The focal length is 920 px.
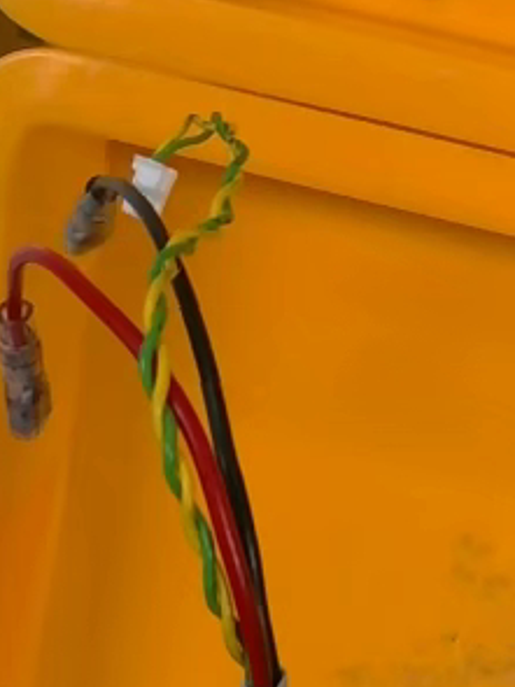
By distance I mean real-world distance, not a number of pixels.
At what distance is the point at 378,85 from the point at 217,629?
0.624 feet

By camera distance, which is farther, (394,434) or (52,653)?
(52,653)

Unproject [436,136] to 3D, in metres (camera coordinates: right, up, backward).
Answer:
(0.035, 0.041, -0.182)

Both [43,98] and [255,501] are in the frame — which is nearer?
[43,98]

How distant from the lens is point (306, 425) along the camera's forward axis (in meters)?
0.271

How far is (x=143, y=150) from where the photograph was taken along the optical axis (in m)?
0.210

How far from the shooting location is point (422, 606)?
285 millimetres

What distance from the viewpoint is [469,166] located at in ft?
0.596

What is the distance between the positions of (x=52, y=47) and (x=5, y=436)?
0.319 feet

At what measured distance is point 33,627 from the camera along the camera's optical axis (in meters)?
0.304

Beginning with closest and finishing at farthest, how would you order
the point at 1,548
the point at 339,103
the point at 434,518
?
the point at 339,103 → the point at 1,548 → the point at 434,518

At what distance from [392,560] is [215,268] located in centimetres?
10.5

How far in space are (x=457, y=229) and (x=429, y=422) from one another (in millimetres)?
57

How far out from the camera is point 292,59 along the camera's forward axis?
0.592 feet

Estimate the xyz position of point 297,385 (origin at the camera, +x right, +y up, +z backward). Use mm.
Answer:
(12, -12, -268)

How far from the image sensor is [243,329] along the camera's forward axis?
265 millimetres

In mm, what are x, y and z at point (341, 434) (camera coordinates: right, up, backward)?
(25, -27, -271)

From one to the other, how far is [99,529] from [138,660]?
1.99 inches

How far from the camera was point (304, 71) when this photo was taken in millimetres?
181

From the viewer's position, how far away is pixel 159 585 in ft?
0.971

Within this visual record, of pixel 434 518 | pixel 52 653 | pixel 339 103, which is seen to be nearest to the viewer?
pixel 339 103

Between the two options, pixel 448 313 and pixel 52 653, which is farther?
pixel 52 653

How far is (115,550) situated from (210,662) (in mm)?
51
